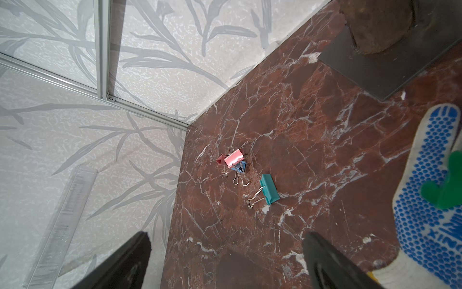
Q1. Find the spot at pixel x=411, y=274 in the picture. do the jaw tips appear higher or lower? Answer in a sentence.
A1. In the picture, the jaw tips appear higher than the spot at pixel x=411, y=274.

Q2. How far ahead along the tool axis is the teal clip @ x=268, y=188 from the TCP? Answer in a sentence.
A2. The approach depth from the fingertips to the teal clip @ x=268, y=188 is about 18.1 centimetres.

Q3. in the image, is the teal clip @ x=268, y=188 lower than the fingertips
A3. No.

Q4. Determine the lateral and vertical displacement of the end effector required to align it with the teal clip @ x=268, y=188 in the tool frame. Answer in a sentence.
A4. The alignment correction needed for the teal clip @ x=268, y=188 in the gripper's own frame is 8.0 centimetres to the right and 11.8 centimetres down.

